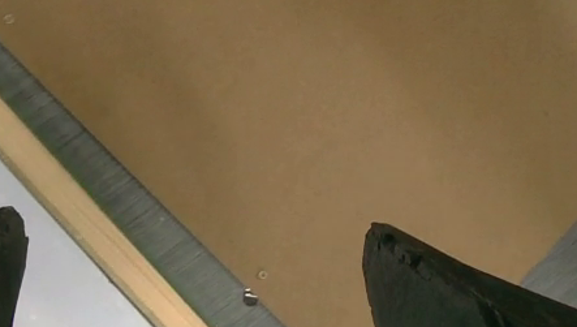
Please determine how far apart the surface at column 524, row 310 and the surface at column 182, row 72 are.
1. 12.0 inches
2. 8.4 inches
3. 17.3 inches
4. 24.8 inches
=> 2
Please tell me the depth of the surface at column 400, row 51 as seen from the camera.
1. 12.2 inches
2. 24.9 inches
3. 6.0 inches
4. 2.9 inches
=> 1
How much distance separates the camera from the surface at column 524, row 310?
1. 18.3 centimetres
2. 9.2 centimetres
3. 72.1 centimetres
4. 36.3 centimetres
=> 2
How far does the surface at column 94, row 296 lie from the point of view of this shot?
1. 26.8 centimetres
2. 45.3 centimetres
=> 1
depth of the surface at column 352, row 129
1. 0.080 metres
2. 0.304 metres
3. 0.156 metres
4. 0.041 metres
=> 2
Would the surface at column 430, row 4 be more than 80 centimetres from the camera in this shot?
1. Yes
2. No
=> 2
